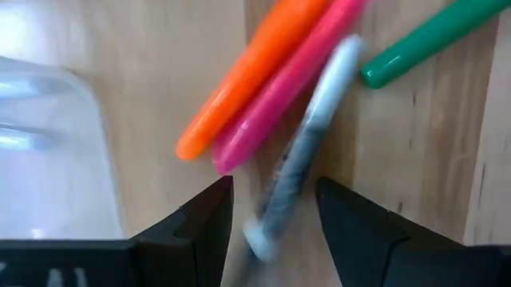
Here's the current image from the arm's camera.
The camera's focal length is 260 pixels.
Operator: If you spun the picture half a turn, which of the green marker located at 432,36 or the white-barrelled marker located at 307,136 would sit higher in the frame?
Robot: The white-barrelled marker
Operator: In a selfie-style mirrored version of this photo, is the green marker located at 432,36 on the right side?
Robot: No
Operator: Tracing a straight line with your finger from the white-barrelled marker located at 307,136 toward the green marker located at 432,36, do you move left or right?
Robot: Right
